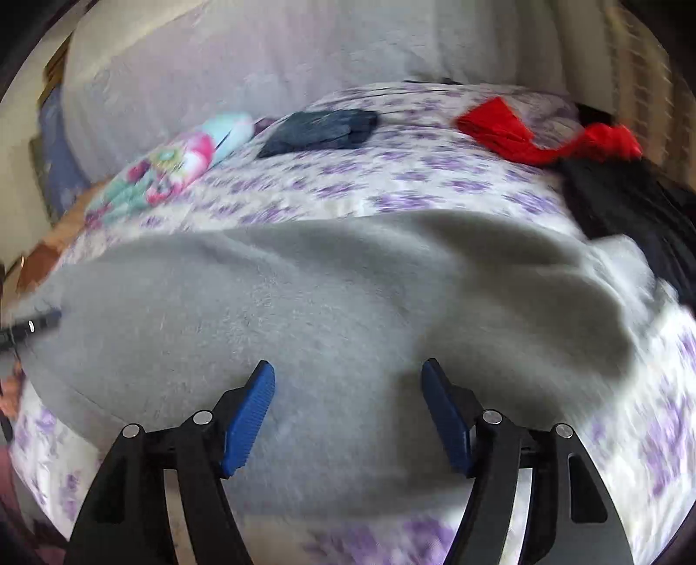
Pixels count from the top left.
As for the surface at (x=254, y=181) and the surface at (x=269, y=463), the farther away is the surface at (x=254, y=181).
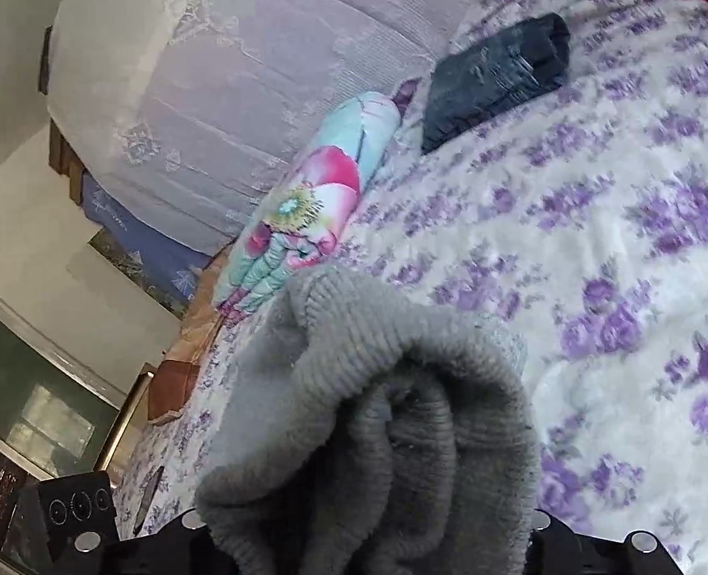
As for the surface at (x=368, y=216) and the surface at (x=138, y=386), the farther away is the surface at (x=138, y=386).
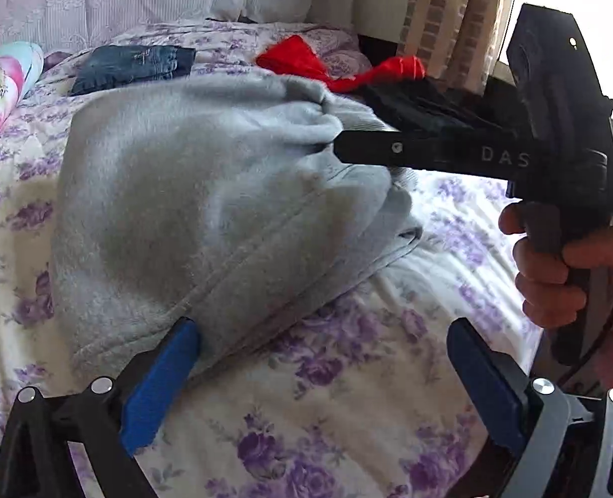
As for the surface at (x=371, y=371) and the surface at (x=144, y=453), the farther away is the surface at (x=371, y=371).
